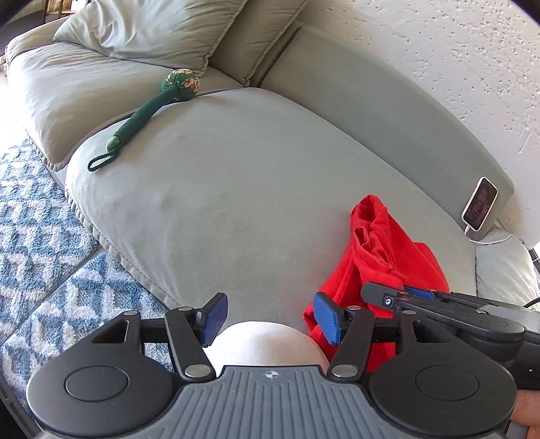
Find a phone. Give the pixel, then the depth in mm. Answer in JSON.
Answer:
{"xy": [479, 208], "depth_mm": 562}

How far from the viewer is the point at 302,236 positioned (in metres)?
0.305

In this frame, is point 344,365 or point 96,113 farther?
point 96,113

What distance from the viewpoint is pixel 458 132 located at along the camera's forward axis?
540mm

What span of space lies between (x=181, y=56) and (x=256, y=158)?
1.450 feet

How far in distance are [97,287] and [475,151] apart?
1094 mm

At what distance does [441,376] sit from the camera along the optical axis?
49 mm

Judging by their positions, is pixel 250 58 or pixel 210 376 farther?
pixel 250 58

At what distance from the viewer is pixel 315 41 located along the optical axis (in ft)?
1.963

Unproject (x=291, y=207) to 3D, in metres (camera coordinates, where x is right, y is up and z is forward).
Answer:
(0.025, 0.038, 0.335)

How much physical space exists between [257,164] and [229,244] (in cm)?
17.0

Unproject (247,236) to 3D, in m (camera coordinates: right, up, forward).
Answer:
(-0.027, 0.000, 0.267)

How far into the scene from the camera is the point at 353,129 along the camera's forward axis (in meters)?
0.646

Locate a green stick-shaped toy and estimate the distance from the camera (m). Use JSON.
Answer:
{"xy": [152, 104], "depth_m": 0.355}

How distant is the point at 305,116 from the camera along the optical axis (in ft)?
1.944

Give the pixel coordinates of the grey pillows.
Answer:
[152, 30]

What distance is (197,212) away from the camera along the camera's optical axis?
10.34 inches

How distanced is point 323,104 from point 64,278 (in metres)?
0.852

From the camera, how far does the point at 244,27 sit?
1.781ft

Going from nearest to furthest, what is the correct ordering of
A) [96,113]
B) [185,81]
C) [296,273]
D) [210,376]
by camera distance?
[210,376] < [296,273] < [96,113] < [185,81]

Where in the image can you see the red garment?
(381,256)
